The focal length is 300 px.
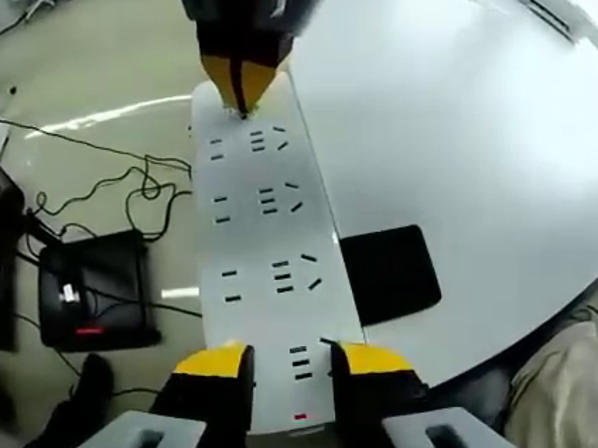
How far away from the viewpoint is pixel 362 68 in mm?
235

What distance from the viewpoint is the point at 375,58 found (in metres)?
0.245

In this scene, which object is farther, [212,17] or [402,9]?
[402,9]

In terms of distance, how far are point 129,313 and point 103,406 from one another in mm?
346

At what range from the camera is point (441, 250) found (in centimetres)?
16.9

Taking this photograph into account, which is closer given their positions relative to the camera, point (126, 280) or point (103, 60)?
point (126, 280)

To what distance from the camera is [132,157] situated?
1034 mm

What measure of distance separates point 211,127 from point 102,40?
2.081 meters

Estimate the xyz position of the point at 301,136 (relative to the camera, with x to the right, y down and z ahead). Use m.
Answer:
(0.002, -0.053, 0.175)

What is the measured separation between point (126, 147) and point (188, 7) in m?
1.157

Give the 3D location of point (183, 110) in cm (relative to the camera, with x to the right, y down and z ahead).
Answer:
(-50.3, -48.9, 115.7)

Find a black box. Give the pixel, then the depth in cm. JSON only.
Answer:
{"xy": [95, 289], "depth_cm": 75.8}

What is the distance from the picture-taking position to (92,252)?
31.43 inches

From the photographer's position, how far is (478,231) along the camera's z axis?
179 millimetres

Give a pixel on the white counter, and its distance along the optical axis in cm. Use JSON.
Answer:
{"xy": [479, 139], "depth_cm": 22.0}

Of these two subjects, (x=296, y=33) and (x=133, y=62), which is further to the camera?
(x=133, y=62)

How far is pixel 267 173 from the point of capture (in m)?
0.164

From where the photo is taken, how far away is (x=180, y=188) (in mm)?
1007

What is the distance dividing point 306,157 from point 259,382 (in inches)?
4.81

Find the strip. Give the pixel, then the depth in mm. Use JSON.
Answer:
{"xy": [270, 249], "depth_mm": 146}
